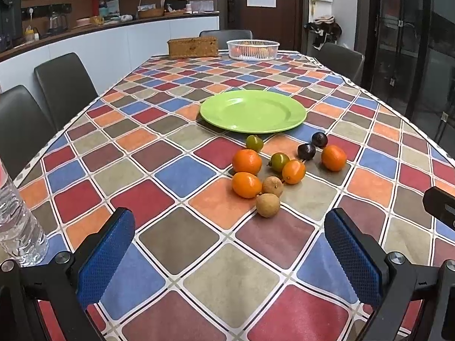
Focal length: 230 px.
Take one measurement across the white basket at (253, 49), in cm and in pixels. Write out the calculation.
True size ≈ 24.1 cm
Opposite edges: (227, 50), (278, 50)
Size in the image = 278 - 227 = 51 px
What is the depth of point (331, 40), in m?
2.015
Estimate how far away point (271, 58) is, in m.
1.041
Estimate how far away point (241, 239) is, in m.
0.226
